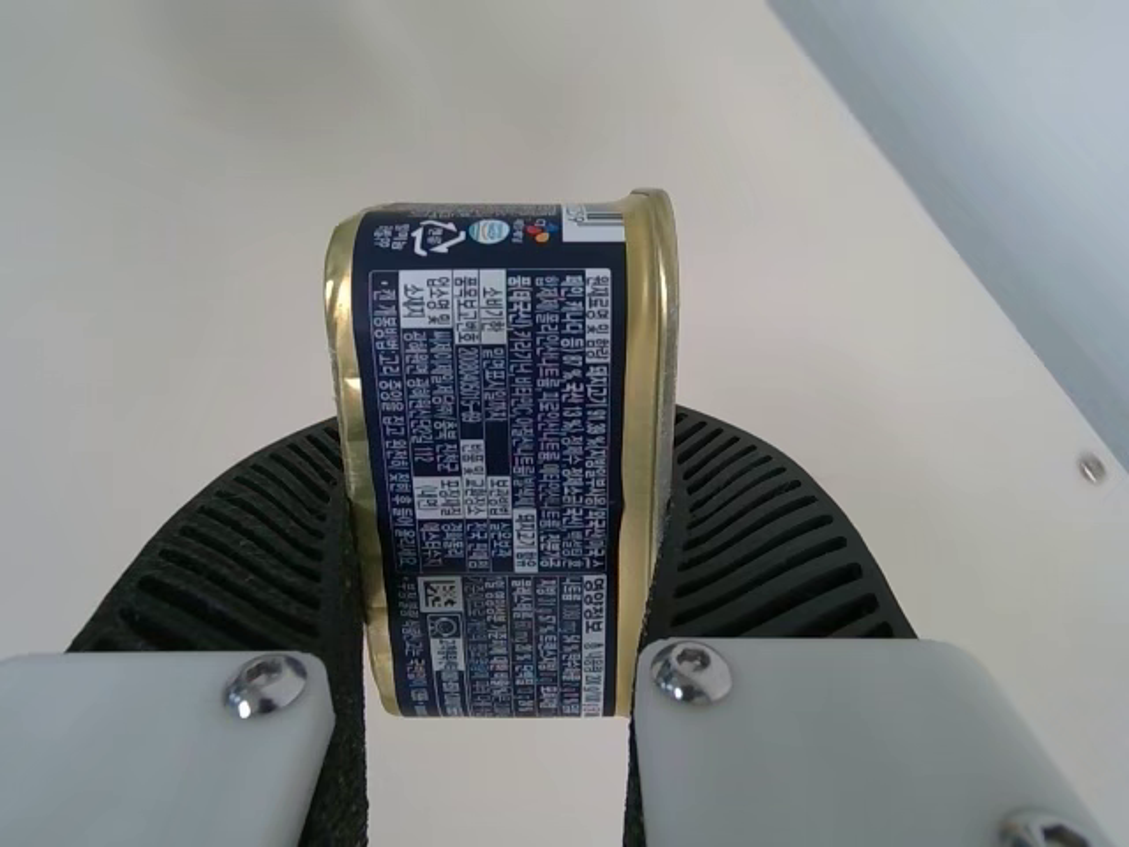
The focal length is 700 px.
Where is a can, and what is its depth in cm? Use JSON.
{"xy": [503, 336], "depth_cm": 8.9}
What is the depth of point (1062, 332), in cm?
40.5
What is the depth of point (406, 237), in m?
0.088
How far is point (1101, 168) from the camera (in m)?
0.343
